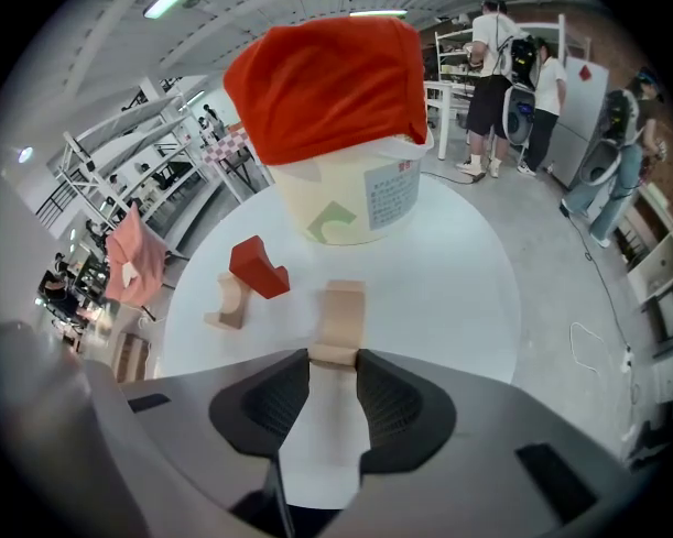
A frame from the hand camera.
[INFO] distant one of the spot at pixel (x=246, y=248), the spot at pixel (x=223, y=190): the spot at pixel (x=223, y=190)
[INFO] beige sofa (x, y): no beige sofa in view
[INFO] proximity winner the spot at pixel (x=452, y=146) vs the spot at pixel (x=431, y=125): the spot at pixel (x=452, y=146)
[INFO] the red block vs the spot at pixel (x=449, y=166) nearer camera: the red block
